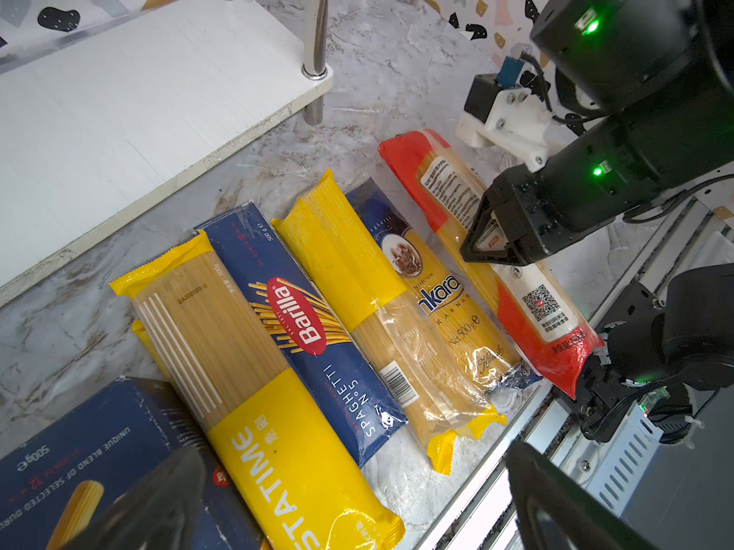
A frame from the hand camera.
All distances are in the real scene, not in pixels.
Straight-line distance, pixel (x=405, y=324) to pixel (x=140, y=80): 37 cm.
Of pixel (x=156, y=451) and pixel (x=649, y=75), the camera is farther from pixel (x=156, y=451).
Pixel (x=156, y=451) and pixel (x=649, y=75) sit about 35 cm from each other.
